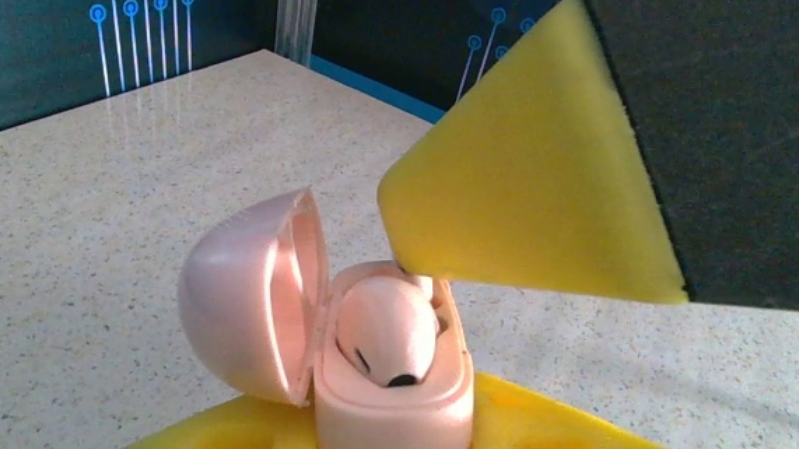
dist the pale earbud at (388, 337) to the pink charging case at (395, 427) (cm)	1
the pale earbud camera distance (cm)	7
